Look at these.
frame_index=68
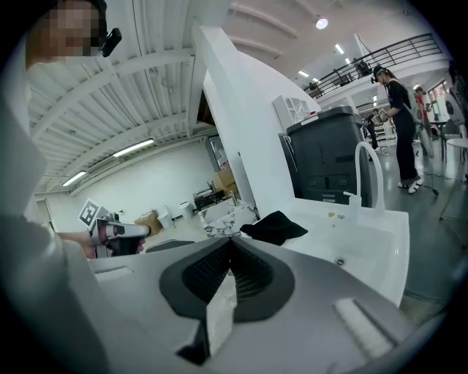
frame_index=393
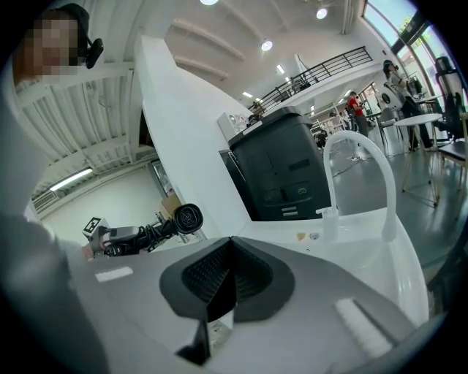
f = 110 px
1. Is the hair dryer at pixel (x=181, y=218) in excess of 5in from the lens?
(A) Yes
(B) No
(A)
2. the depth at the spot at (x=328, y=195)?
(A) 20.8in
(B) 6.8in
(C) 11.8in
(A)
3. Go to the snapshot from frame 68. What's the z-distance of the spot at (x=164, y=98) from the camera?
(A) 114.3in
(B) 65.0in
(B)
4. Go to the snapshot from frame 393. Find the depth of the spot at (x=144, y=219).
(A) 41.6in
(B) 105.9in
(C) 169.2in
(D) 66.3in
(B)
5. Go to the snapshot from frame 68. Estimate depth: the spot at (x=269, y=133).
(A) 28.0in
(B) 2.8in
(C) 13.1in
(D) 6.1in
(A)
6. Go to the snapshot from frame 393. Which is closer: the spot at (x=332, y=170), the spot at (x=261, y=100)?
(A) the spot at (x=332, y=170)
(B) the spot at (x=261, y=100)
(A)
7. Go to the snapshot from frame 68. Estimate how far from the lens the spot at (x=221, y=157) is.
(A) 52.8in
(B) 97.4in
(B)
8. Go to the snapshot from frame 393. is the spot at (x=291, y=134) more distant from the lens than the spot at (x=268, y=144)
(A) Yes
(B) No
(B)
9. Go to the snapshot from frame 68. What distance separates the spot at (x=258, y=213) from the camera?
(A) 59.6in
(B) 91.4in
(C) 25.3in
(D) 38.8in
(D)
